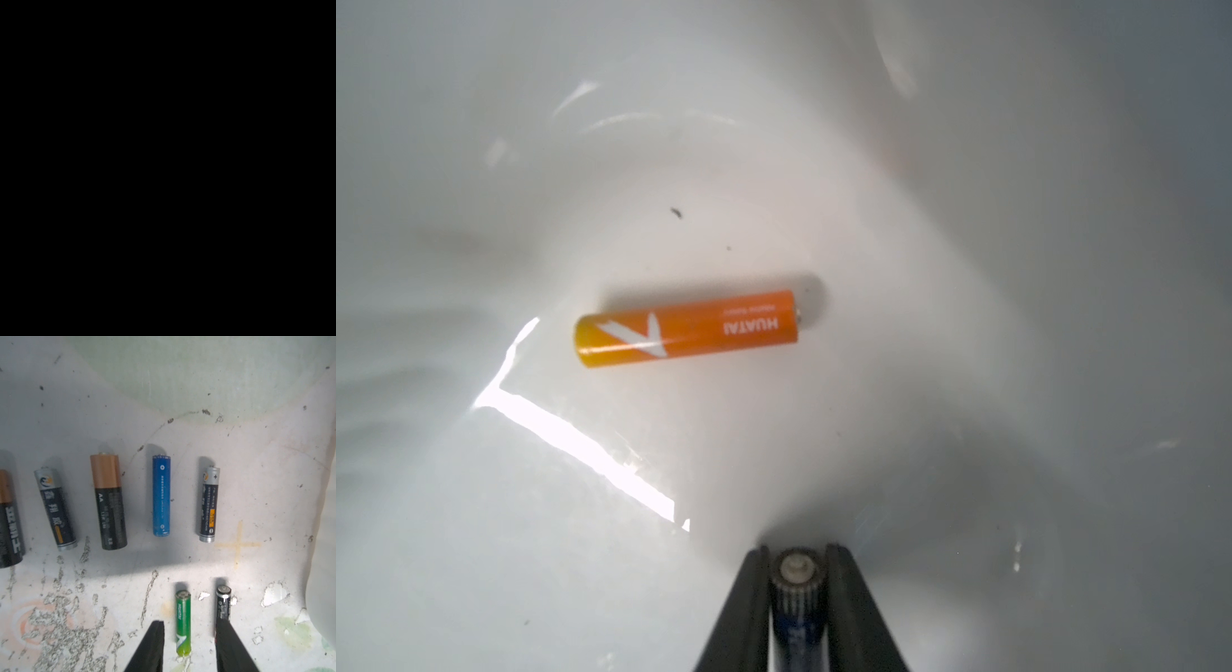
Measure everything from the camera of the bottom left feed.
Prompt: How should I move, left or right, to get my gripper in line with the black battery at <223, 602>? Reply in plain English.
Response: From what I can see, right.

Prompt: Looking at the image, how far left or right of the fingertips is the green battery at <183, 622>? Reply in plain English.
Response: Roughly 0.005 m left.

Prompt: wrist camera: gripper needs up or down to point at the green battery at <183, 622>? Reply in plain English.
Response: Down.

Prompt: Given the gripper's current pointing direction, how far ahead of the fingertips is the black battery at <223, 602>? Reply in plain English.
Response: 0.024 m along the approach axis.

